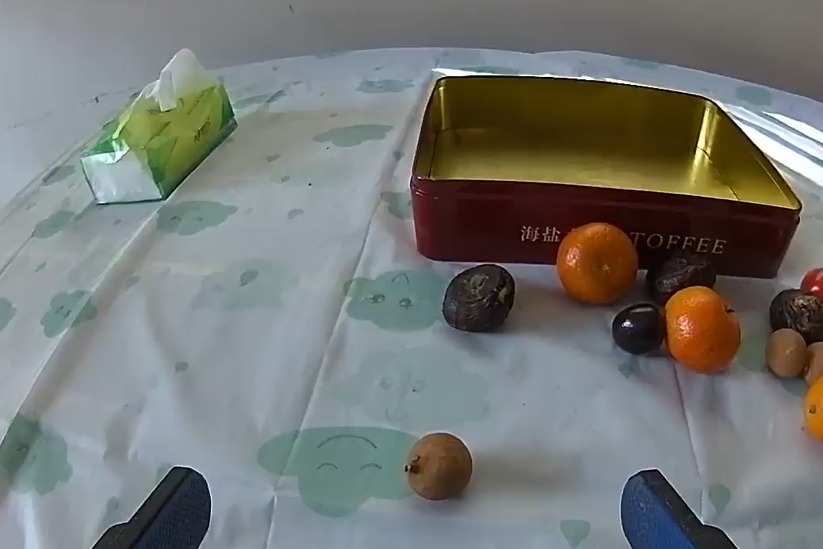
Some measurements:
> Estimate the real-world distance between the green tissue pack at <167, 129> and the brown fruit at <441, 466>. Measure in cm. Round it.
36 centimetres.
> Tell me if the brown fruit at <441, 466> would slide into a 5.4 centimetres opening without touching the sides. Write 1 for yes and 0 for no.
1
